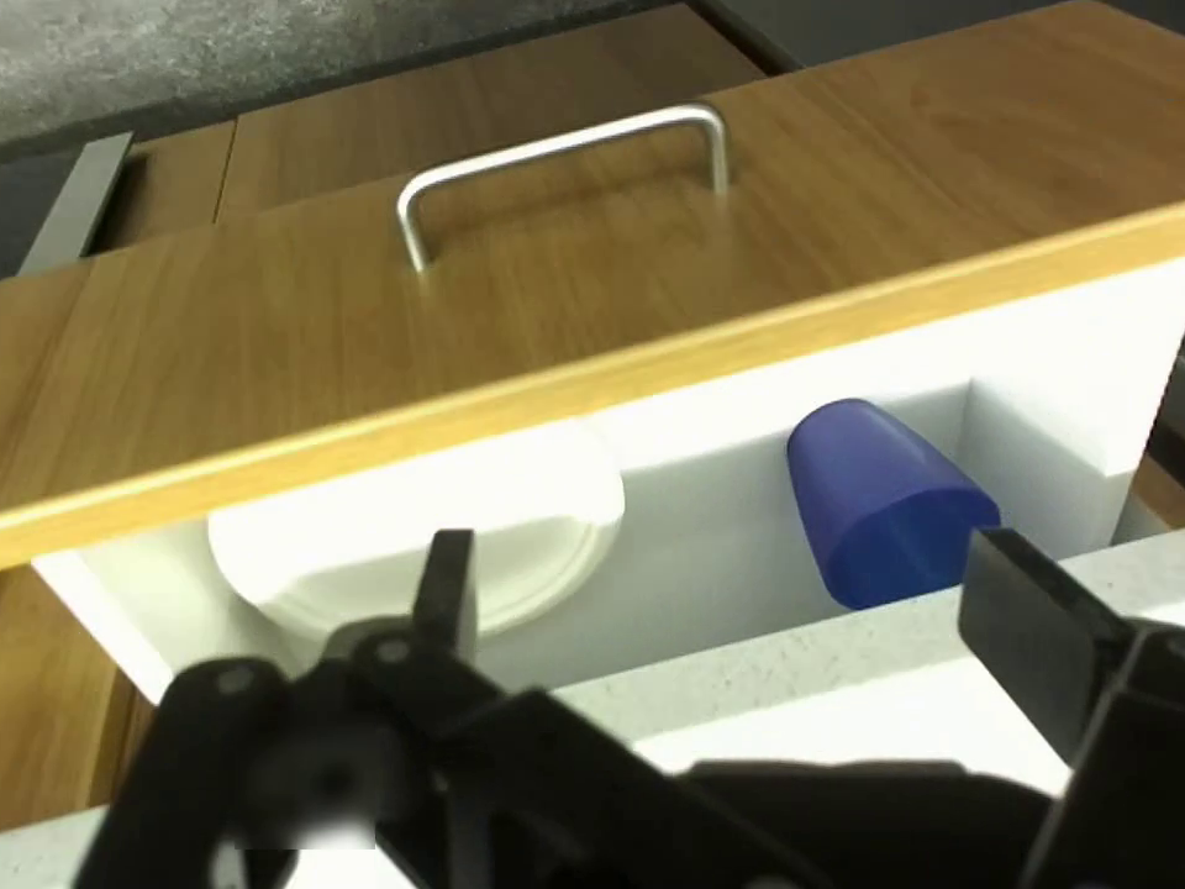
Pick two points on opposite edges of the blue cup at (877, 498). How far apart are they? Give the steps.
Real size ≈ 6.4 cm
Edges: (799, 518), (967, 476)
Size in pixels = √((967 - 799)² + (518 - 476)²) = 173 px
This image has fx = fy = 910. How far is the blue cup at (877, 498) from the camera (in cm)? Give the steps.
Depth = focal length · real size / size in pixels = 910 · 6.4 / 173 = 33.7 cm
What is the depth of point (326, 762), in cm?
11.3
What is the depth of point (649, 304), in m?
0.248
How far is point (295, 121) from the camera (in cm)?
83.7
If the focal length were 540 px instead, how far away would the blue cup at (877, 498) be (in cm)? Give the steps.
Depth = focal length · real size / size in pixels = 540 · 6.4 / 173 = 20.0 cm
